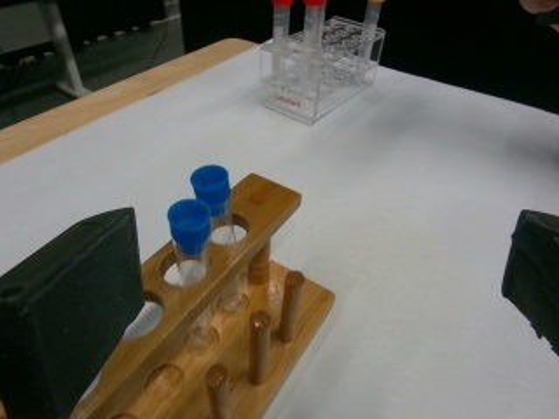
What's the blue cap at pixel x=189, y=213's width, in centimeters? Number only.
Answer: 1.4
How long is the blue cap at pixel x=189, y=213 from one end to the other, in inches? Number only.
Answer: 0.8
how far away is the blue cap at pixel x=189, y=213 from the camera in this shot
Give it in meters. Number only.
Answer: 0.148
